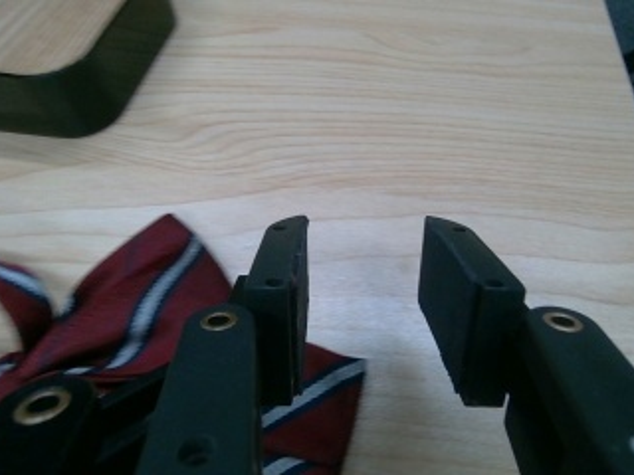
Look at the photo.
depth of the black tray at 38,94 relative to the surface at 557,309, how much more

3.4 inches

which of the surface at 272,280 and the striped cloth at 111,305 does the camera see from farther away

the striped cloth at 111,305

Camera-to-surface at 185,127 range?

7.0 inches

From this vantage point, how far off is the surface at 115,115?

7.1 inches

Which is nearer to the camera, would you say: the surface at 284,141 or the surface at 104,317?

the surface at 104,317

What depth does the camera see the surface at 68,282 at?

5.6 inches

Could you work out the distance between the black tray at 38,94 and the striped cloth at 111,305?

3.5 inches

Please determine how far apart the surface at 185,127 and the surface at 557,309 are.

6.0 inches

